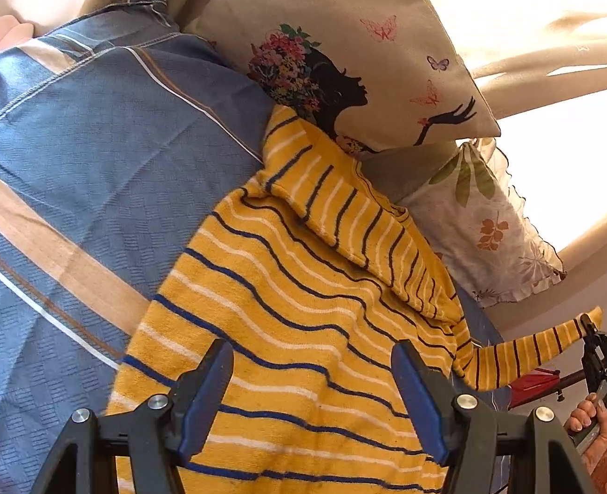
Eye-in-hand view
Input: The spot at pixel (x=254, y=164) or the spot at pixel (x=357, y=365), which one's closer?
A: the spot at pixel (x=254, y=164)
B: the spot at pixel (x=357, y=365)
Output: B
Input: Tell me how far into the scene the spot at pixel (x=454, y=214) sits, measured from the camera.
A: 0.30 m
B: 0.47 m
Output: B
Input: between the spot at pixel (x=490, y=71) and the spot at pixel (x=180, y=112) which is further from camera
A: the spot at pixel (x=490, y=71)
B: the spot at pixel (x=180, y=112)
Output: A
